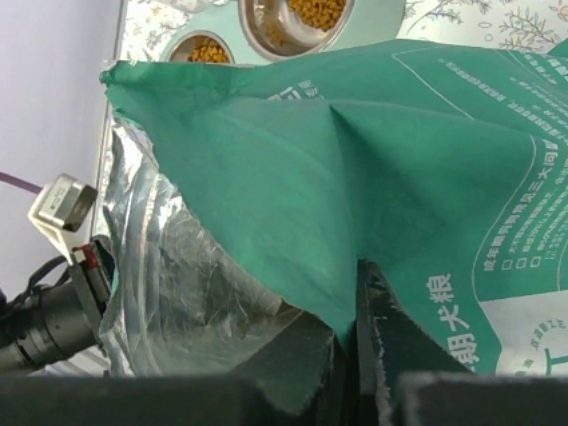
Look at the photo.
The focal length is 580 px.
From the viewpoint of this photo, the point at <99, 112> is 86 centimeters away.
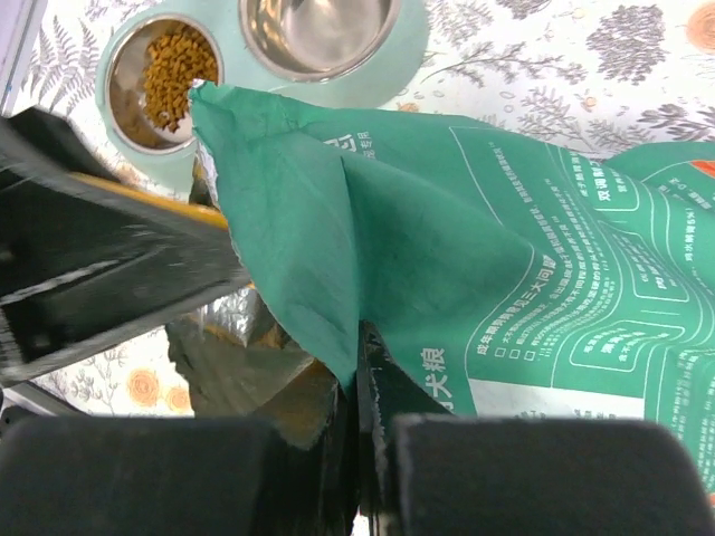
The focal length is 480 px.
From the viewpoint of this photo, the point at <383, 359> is 11 centimeters away.
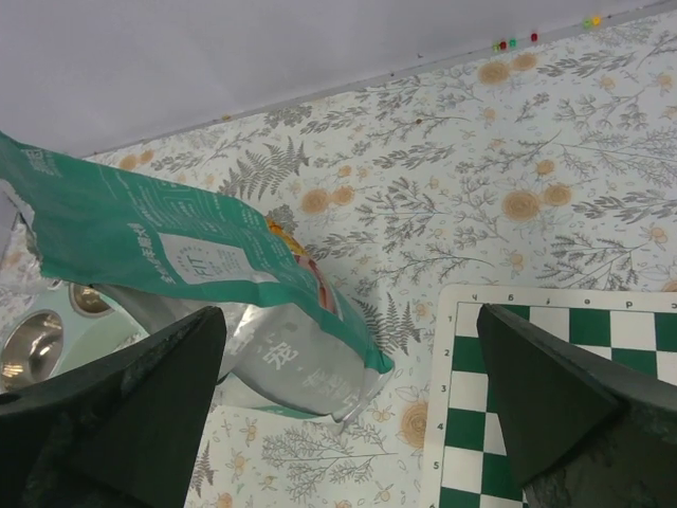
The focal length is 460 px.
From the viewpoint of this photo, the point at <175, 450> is 11 centimeters away.
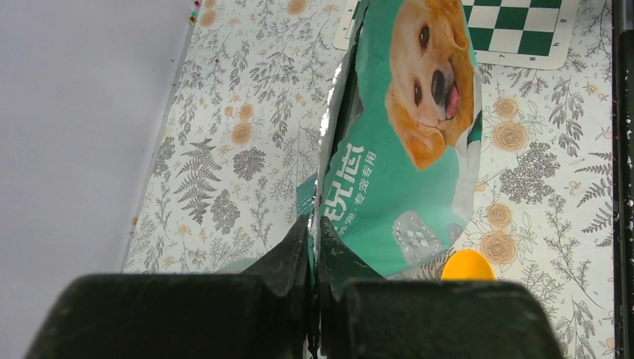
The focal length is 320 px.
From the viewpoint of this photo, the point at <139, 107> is 61 centimeters away.
